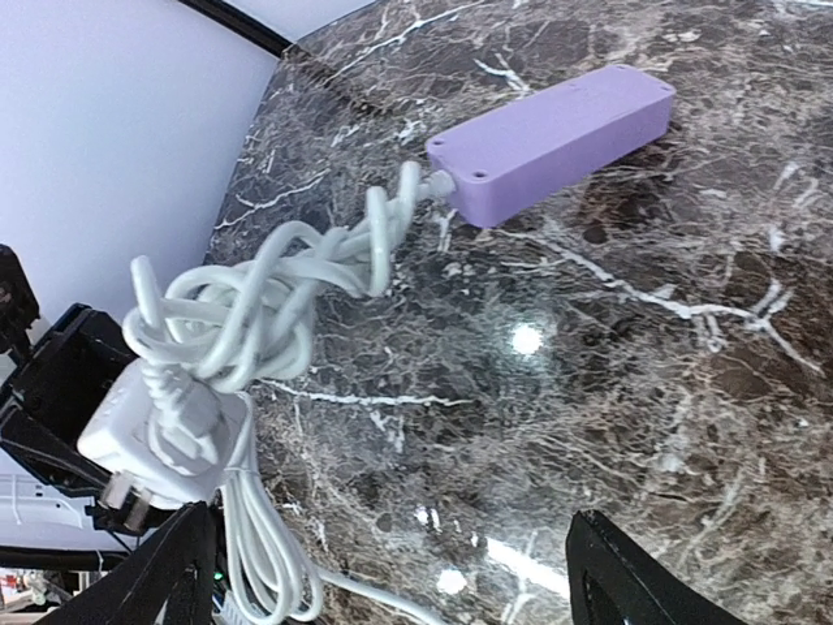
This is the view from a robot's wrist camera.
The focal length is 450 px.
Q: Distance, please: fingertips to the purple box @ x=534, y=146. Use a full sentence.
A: From the fingertips, the distance to the purple box @ x=534, y=146 comes to 182 millimetres.
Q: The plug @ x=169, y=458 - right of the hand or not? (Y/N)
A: N
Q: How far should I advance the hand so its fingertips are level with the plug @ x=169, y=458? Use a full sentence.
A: Depth-wise, along the approach, the plug @ x=169, y=458 lies in front of the fingers by 49 millimetres.
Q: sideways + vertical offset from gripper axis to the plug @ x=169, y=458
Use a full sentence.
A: It's 92 millimetres to the left and 29 millimetres down in the gripper's frame.
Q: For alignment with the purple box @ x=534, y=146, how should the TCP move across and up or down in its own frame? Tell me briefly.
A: Go 62 millimetres to the right and 74 millimetres up.
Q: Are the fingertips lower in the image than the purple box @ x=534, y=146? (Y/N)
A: Y.
